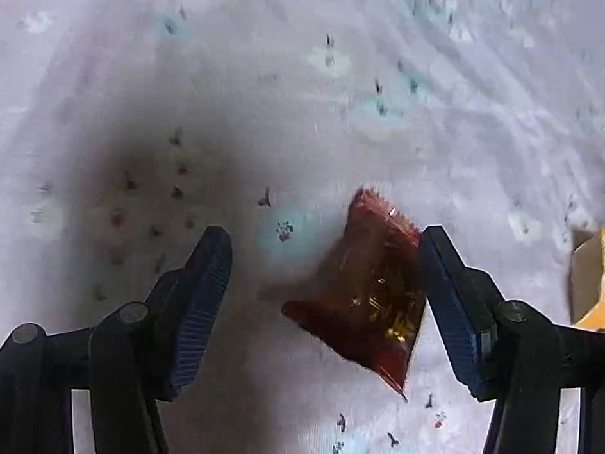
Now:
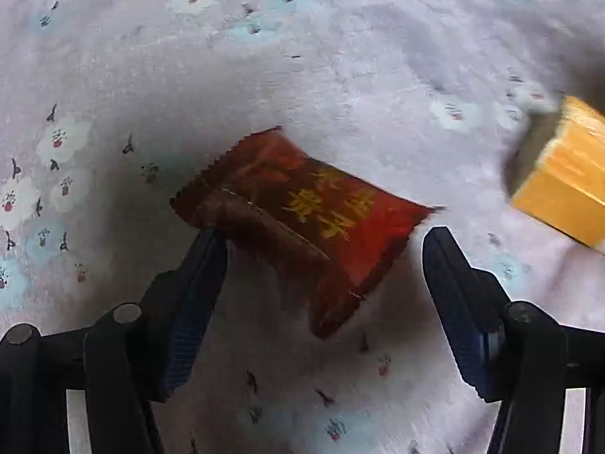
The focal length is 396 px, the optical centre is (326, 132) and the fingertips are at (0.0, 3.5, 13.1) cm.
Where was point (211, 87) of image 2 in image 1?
[346, 161]
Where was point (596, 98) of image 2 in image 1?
out of view
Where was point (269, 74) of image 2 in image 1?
[395, 161]
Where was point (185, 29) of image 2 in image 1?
[322, 91]
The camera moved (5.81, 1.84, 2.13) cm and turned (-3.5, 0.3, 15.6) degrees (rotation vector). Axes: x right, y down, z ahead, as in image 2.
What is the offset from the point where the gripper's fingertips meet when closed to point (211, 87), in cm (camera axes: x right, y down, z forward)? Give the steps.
In image 1: (346, 161)
Lens distortion: small
With the camera's turn undone = (346, 161) rotated by (3.5, -0.3, -15.6) degrees = (348, 131)
Disparity in x = 348 - 211 = 137 px
Pixels from centre = 348 - 326 = 22 px
Depth = (focal length * move right - pixels from centre * move ahead) / disparity = (396 * 5.81 - 22 * 2.13) / 137 = (2300.76 - 46.86) / 137 = 2253.9 / 137 = 16.5 cm
Right of the camera = (x - centre x) * depth / focal length = (211 - 326) * 16.5 / 396 = -4.8 cm
Down from the camera = (y - centre y) * depth / focal length = (87 - 132) * 16.5 / 396 = -1.9 cm
Offset = (right, down, depth) - fingertips = (-4.8, -1.9, 16.5) - (0.0, 3.5, 13.1) = (-4.8, -5.4, 3.4) cm
Would the fingertips close on that exact spot? no
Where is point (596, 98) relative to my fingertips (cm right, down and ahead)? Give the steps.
In image 1: out of view, so can't triangulate
Depth by eye ~ 19.4 cm
Right of the camera ~ 16.0 cm
Down from the camera ~ -2.0 cm
Offset = (right, down, depth) - fingertips = (16.0, -2.0, 19.4) - (0.0, 3.5, 13.1) = (16.0, -5.5, 6.3) cm
Would the fingertips close on that exact spot? no
